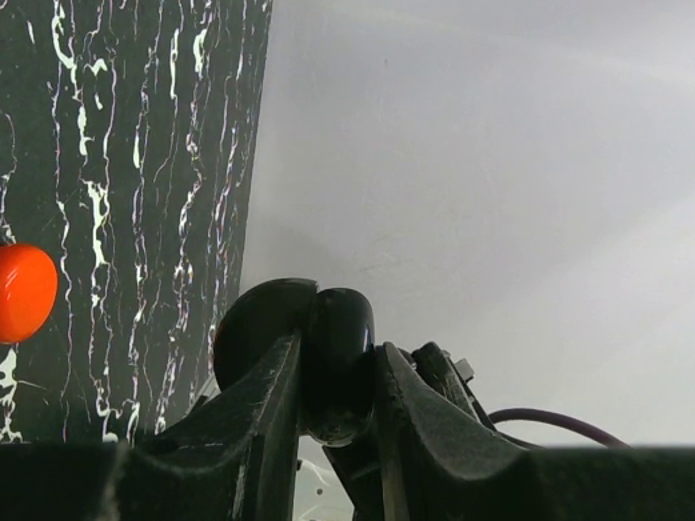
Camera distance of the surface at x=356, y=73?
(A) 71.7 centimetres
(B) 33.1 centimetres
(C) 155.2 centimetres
(A) 71.7 centimetres

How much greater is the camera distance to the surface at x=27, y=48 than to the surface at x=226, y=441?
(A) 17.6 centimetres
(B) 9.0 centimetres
(A) 17.6 centimetres

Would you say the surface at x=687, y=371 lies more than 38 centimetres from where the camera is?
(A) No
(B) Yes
(B) Yes

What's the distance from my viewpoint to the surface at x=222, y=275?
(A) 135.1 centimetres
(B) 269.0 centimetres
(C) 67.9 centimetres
(C) 67.9 centimetres

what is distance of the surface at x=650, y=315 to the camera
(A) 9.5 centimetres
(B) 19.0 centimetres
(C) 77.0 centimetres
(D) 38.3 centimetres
(C) 77.0 centimetres

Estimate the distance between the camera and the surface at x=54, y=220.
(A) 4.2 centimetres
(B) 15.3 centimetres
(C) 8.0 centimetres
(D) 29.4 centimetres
(D) 29.4 centimetres

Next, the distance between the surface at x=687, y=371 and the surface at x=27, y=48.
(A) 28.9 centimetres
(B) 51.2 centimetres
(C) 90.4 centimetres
(C) 90.4 centimetres

